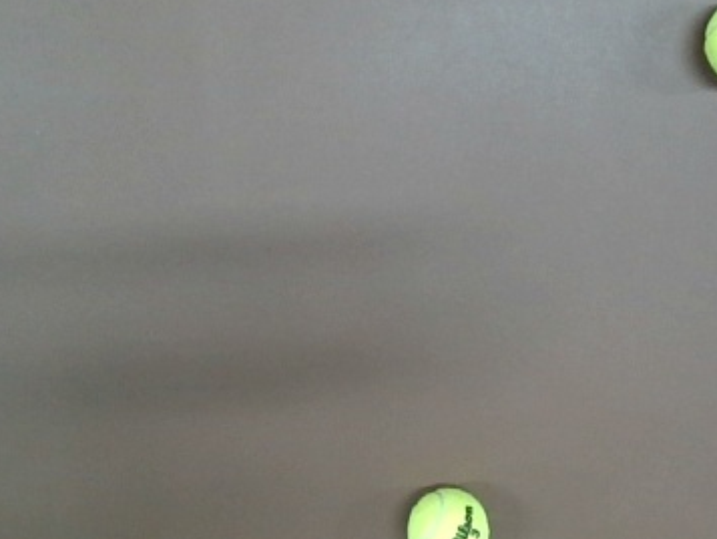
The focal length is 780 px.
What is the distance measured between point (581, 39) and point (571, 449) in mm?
341

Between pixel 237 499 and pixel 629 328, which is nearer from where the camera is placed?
pixel 629 328

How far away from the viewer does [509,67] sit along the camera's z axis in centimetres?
59.5

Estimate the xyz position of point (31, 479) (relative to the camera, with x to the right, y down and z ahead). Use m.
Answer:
(-0.281, 0.182, 0.698)

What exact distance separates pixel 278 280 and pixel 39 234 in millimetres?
194

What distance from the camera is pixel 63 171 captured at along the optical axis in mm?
640

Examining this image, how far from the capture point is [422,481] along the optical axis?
0.673 m

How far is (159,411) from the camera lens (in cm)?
67.6

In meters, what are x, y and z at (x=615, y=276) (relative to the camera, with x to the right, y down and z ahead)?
(0.212, 0.006, 0.622)

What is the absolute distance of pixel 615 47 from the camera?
1.920ft

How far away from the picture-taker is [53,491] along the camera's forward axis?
0.699 metres

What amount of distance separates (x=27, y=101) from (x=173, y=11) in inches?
5.32

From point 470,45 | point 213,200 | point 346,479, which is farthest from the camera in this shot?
point 346,479

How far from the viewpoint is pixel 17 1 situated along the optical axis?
0.615m

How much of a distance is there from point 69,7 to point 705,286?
21.54 inches

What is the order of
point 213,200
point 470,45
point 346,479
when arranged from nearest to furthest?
point 470,45 → point 213,200 → point 346,479

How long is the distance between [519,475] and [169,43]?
0.455 meters

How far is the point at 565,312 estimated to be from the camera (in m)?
0.632

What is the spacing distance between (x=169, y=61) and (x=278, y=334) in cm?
23.1

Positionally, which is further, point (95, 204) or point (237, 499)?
point (237, 499)

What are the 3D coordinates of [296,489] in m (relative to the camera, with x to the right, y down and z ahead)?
(-0.053, 0.192, 0.682)

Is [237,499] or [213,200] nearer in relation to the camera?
[213,200]

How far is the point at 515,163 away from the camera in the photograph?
61.0 centimetres
